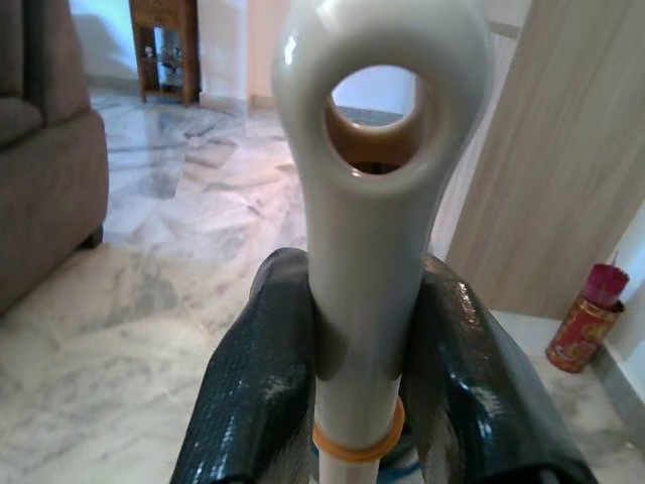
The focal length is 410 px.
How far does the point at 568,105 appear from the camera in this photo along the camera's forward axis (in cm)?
95.9

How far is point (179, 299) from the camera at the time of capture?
119.2 centimetres

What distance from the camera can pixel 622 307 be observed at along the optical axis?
100.4 centimetres

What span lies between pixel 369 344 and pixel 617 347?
4.162ft

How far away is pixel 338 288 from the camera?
6.9 centimetres

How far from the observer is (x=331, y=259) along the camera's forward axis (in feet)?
0.221

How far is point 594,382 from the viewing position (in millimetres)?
1093

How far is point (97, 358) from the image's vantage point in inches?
39.19

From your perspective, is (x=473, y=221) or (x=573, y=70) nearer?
(x=573, y=70)

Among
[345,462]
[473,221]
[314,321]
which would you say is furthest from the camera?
[473,221]

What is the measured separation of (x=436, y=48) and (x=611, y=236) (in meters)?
1.290

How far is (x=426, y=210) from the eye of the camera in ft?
0.212

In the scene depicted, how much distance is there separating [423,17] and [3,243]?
1101mm

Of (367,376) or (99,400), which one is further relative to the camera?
(99,400)

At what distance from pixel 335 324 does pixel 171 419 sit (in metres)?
0.965

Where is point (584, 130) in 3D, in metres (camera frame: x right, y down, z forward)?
(0.622, -0.268, 0.982)

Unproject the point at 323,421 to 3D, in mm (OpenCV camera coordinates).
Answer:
(-1, 41, 92)

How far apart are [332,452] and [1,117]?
3.478ft

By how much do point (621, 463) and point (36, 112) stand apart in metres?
1.545

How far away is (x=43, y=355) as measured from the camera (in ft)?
3.234

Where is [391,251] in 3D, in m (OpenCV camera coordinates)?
(0.010, 0.002, 0.066)

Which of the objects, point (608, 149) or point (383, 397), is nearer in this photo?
point (383, 397)

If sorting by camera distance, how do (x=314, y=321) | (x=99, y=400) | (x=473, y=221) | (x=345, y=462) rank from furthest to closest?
(x=473, y=221) > (x=99, y=400) > (x=345, y=462) > (x=314, y=321)
